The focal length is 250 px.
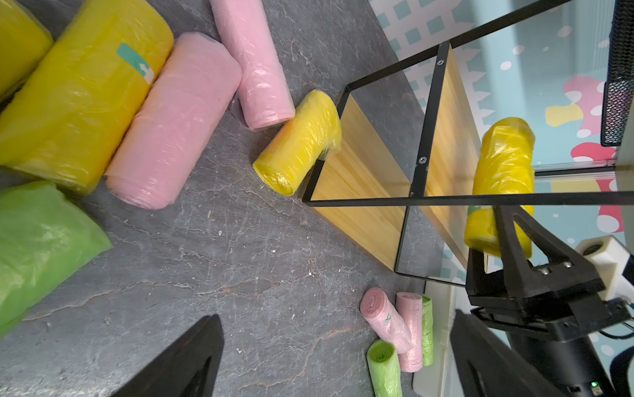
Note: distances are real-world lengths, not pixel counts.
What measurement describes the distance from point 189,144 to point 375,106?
15.01 inches

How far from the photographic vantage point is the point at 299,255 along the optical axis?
1.119 feet

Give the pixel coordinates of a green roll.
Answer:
(24,254)

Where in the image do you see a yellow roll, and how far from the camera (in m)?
[503, 169], 0.229 m

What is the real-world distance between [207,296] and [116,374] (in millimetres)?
78

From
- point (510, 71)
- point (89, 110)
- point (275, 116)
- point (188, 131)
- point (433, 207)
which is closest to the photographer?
point (89, 110)

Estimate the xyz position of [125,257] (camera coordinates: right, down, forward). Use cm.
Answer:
(-15.5, 4.5, 21.2)

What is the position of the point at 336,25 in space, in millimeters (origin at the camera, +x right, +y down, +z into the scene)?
(35, -273, 407)

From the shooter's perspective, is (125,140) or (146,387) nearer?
(146,387)

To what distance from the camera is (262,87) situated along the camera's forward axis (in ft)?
0.840

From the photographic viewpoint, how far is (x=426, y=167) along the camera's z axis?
219 mm

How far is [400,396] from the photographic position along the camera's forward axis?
1.427ft

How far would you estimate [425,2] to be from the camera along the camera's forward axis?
0.473m

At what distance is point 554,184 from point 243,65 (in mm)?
920

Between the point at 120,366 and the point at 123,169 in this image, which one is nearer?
the point at 123,169

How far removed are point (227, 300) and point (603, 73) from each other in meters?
0.797

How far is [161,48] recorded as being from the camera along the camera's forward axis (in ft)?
0.654

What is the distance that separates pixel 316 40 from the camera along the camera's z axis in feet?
1.224

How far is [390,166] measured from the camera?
1.662 feet
